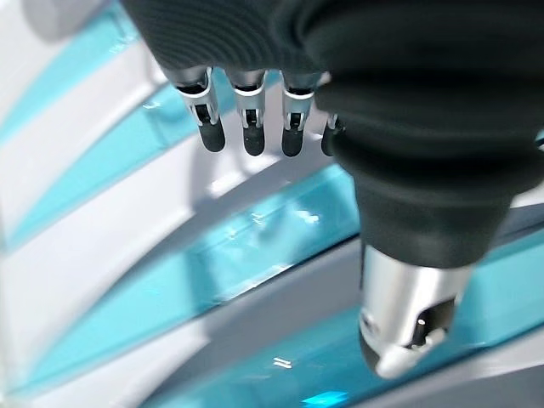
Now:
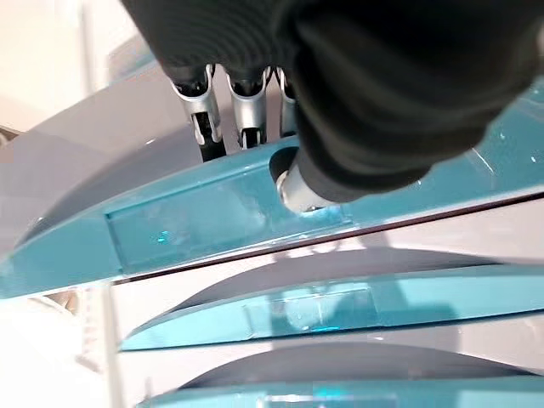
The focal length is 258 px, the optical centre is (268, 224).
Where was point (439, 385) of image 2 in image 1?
out of view
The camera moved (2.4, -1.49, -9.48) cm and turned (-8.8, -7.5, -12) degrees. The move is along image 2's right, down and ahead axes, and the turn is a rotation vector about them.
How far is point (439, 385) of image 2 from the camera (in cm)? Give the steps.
Match in image 1: out of view, so can't triangulate
Depth by eye ~ 15.4 cm
